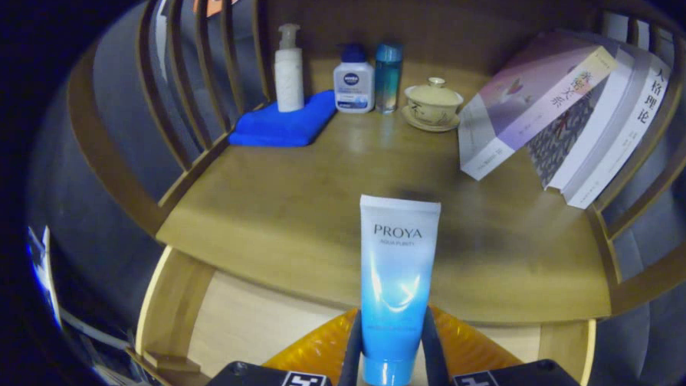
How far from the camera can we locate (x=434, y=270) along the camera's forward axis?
0.605 feet

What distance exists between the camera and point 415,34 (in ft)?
0.92

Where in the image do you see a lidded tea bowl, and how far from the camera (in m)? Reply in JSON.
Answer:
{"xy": [433, 104], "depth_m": 0.290}

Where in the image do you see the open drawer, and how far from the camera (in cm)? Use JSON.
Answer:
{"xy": [244, 317], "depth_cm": 26.6}

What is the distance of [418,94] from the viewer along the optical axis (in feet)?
0.99

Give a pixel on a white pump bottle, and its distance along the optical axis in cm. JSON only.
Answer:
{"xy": [288, 70], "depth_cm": 34.1}

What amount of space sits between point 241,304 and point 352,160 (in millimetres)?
262

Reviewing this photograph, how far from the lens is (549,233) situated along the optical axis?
18.9cm

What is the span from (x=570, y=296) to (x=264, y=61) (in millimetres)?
577

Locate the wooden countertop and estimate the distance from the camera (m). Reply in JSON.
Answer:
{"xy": [297, 210], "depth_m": 0.251}

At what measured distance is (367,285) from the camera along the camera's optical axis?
0.12 metres

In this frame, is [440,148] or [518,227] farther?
[440,148]

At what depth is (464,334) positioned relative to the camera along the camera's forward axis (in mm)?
88

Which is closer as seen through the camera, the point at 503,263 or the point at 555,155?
the point at 503,263

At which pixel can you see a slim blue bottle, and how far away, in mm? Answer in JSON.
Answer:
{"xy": [387, 76], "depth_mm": 331}

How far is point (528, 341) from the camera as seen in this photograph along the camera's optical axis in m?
0.19

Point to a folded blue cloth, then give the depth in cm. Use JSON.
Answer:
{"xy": [282, 125], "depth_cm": 33.4}

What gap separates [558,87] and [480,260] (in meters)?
0.20

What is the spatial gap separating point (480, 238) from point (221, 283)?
1.116 feet

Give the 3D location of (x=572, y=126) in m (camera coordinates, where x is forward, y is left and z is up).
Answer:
(0.174, -0.246, 0.097)

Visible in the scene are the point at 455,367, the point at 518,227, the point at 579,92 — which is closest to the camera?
the point at 455,367

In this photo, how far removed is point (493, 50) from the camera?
25.3 cm

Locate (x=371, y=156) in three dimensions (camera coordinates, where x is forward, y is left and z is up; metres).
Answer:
(0.304, -0.034, 0.052)
